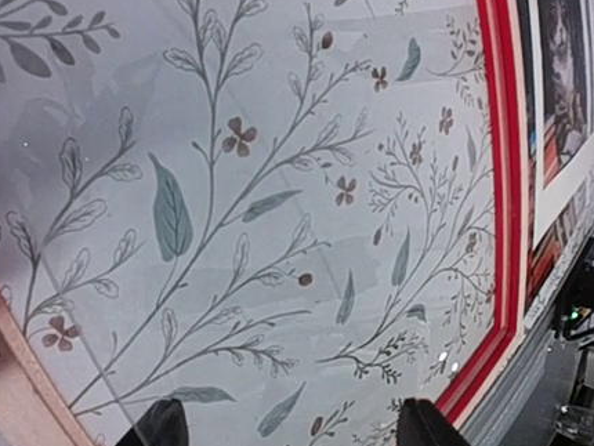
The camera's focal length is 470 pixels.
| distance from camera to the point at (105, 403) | 14 centimeters. |
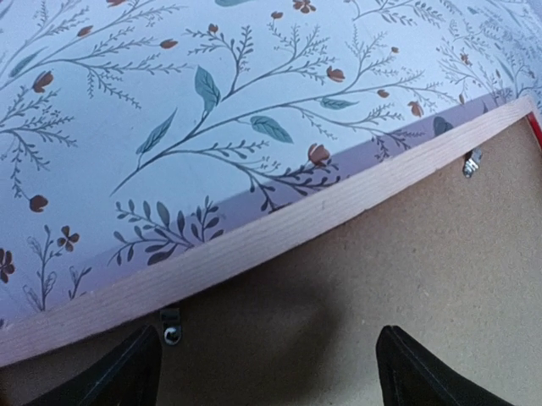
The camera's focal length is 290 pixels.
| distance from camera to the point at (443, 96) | 17 centimeters. |
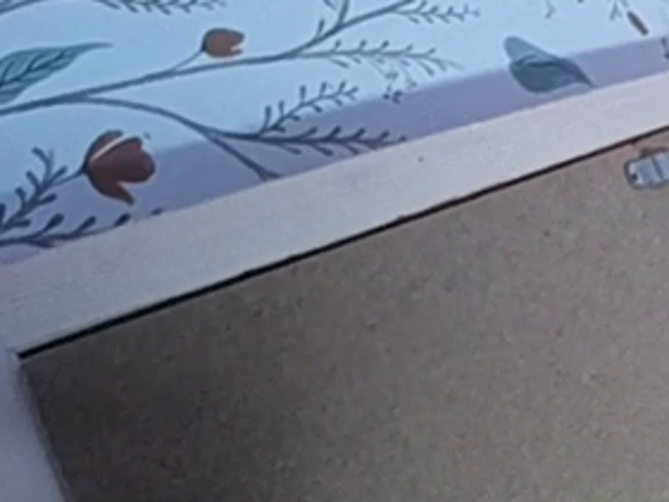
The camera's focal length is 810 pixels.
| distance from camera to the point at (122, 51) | 17 centimeters. |
